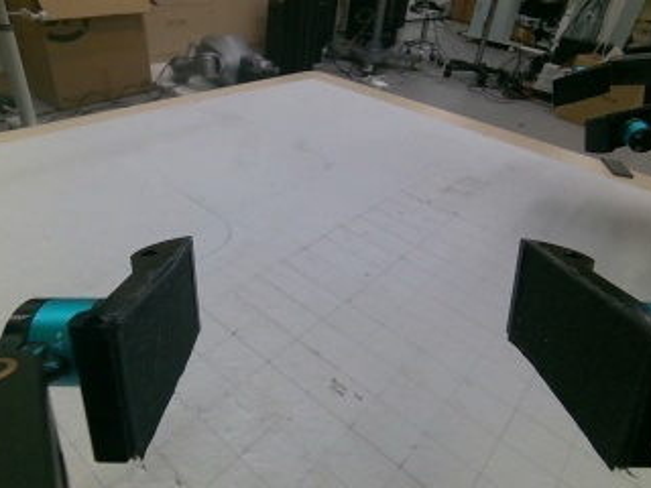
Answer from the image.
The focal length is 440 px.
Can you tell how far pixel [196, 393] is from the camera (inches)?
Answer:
7 in
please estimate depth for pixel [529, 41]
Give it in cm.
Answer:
363 cm
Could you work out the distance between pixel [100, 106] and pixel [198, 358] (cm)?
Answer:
238 cm
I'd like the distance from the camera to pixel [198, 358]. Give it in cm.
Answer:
20 cm
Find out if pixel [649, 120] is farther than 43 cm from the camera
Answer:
No
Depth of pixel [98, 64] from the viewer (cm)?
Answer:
214 cm
